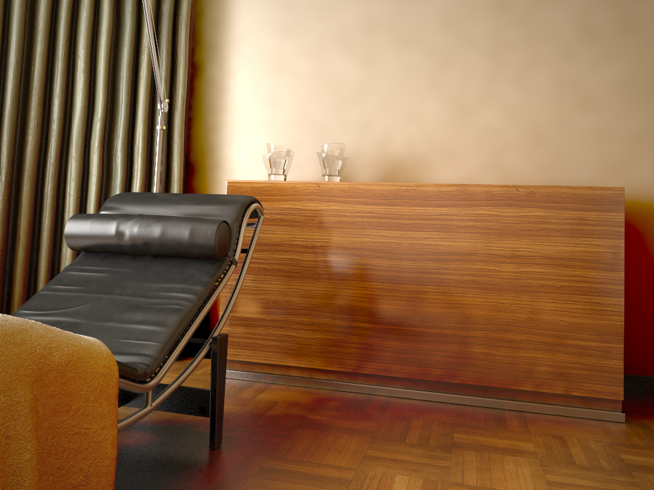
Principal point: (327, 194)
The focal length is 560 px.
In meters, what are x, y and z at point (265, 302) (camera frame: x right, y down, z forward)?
(-0.27, 0.48, 2.51)

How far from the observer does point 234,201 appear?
1989 millimetres

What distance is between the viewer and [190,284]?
1.74 meters

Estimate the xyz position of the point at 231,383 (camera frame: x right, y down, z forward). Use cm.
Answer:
(-42, 82, 245)

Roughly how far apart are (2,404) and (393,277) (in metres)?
1.68

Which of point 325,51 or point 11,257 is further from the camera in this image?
point 325,51

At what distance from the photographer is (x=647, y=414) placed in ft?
7.41

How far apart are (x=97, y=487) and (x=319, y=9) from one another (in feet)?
8.22

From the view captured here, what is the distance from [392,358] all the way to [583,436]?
0.75 metres

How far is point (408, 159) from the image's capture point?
9.34 ft

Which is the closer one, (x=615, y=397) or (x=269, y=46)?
(x=615, y=397)

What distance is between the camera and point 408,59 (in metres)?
2.88

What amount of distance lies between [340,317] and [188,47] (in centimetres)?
177

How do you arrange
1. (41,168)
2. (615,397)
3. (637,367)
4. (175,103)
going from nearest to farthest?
(615,397), (637,367), (41,168), (175,103)

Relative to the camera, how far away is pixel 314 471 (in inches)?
62.4

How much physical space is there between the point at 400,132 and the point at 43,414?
217 cm

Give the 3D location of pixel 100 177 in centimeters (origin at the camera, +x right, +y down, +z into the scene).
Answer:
(-110, -8, 273)

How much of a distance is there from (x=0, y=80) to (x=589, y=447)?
2827 millimetres

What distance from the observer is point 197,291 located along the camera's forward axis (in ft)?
5.58

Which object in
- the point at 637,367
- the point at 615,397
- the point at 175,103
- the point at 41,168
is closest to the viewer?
the point at 615,397

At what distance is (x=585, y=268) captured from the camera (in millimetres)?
2200

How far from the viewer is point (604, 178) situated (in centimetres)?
261

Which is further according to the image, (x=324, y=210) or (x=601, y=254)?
(x=324, y=210)
